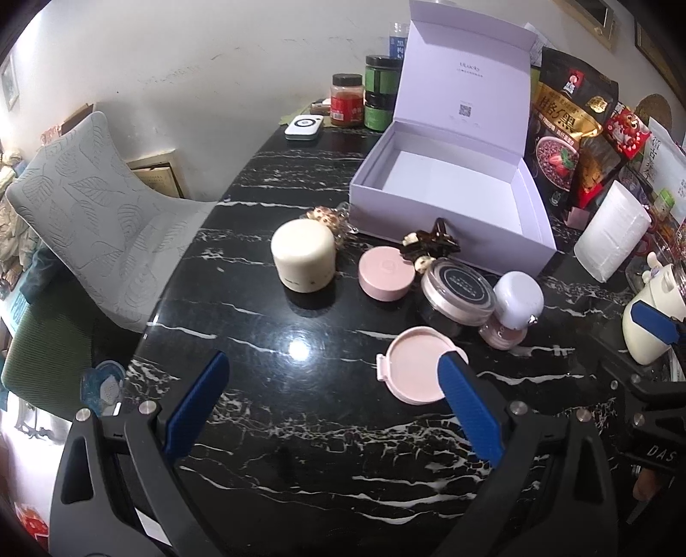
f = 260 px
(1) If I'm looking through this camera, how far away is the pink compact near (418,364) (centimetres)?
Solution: Somewhere near 17.9 centimetres.
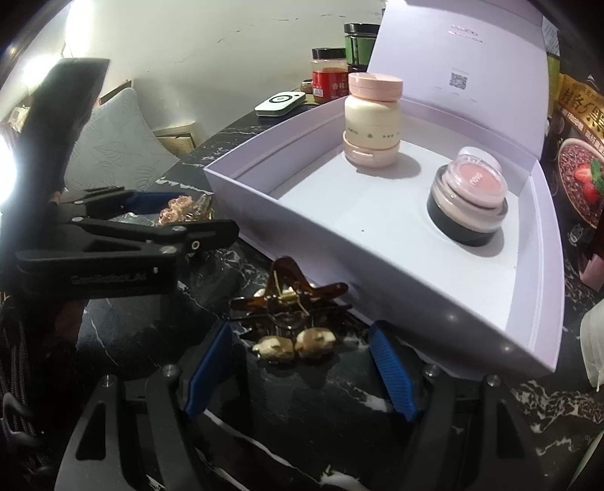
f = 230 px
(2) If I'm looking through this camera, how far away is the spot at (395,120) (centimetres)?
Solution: Somewhere near 16.4 centimetres.
